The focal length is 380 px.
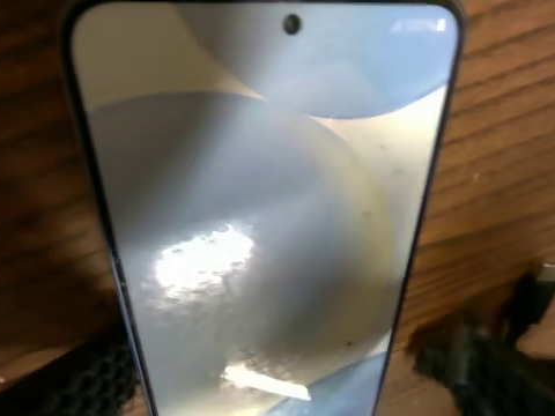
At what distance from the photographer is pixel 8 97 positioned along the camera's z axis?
0.06m

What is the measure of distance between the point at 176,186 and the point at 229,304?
0.03 metres

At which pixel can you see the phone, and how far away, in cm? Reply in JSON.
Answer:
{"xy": [268, 208], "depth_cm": 7.2}

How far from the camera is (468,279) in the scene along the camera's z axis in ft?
0.43

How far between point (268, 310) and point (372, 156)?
0.04 metres

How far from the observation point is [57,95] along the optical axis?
65 millimetres

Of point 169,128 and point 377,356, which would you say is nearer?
point 169,128

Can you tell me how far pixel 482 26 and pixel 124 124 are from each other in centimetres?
8.1

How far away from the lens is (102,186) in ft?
0.23

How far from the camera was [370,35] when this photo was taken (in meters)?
0.06

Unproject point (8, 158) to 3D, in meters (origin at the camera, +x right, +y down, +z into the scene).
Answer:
(-0.048, -0.009, 0.067)

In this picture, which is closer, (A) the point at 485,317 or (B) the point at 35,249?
(B) the point at 35,249

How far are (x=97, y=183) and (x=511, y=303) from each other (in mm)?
155

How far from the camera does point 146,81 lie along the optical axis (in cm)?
6.2

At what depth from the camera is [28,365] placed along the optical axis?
9.0cm

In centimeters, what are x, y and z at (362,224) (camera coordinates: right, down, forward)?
(1.7, 0.3, 7.5)

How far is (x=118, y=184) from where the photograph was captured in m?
0.07

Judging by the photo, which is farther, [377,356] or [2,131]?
[377,356]
